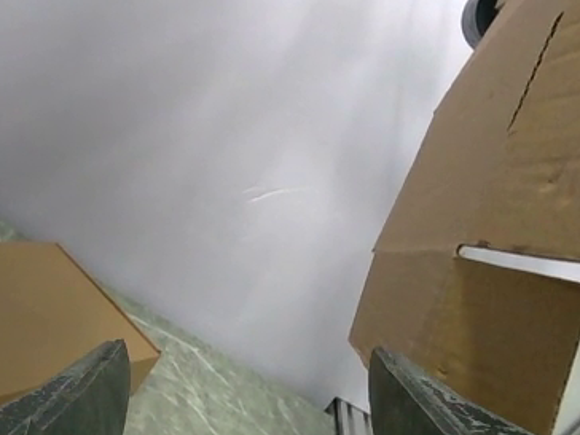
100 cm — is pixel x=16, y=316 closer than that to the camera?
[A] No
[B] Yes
[B] Yes
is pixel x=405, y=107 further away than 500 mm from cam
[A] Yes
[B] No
[A] Yes
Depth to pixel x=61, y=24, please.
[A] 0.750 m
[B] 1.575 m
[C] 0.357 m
[A] 0.750 m
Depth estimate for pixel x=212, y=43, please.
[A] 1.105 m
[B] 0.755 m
[B] 0.755 m
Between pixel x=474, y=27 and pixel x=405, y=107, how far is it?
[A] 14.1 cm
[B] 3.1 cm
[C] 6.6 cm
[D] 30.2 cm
[D] 30.2 cm
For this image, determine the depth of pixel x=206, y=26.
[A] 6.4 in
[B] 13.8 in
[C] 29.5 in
[C] 29.5 in
